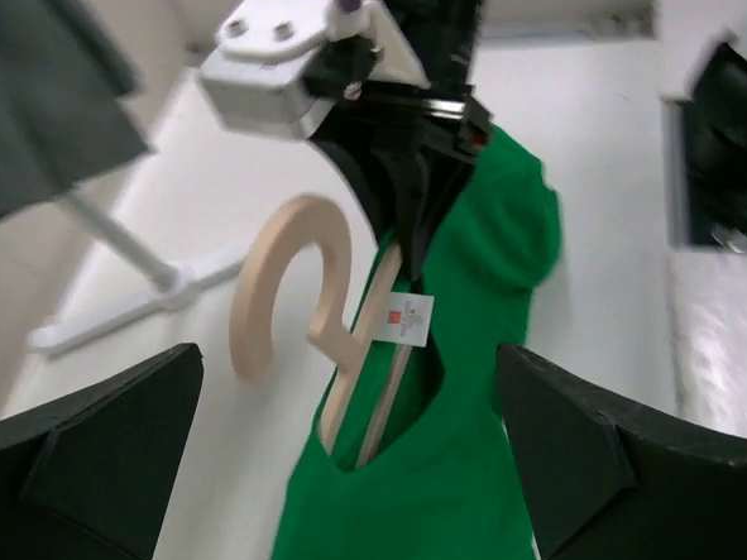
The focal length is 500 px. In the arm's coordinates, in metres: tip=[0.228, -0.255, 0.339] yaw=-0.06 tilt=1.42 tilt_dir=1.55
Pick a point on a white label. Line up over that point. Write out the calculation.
White label: pixel (406, 321)
Going straight down, the gripper lands at: (453, 501)
Offset right in the picture ≈ 0.000 m
Offset up in the picture ≈ 0.074 m
Picture right, in the arm's axes = (cos(yaw), sin(yaw)) = (cos(-0.06), sin(-0.06)) = (0.998, -0.060)
Picture up, in the arm's axes = (-sin(yaw), cos(yaw)) = (0.060, 0.998)
Move = offset right · picture right + offset up · picture up = 0.000 · (0.998, -0.060) + 0.074 · (0.060, 0.998) = (0.004, 0.074) m
New position = tip + move = (0.228, -0.255) + (0.004, 0.074) = (0.232, -0.181) m
Distance to move = √(0.004² + 0.074²) = 0.074 m
Lined up before moving (within 0.02 m)? 0.074 ≥ 0.02, so no
